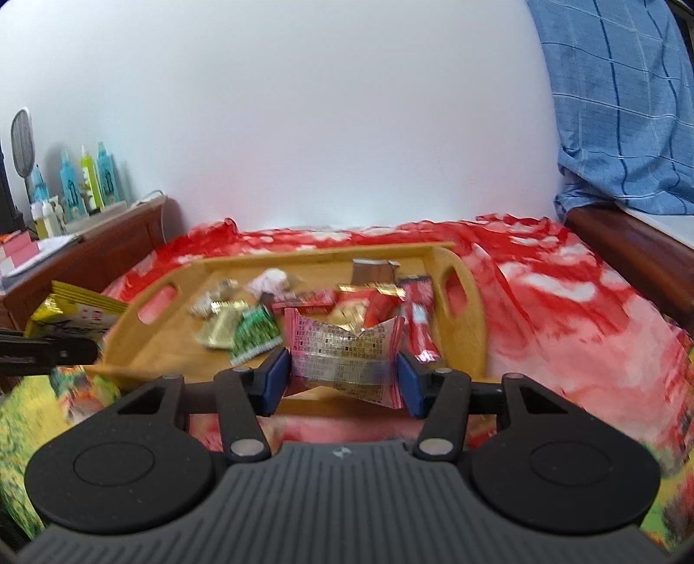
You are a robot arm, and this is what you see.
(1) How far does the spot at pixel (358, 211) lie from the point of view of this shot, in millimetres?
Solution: around 694 millimetres
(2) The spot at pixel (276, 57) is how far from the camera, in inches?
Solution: around 22.4 inches
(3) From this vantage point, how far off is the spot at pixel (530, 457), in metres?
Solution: around 0.048 metres
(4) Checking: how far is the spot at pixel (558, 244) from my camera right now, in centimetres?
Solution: around 46.1 centimetres
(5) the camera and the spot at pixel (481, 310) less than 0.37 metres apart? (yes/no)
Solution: yes
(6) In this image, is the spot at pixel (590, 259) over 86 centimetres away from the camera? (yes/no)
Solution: no
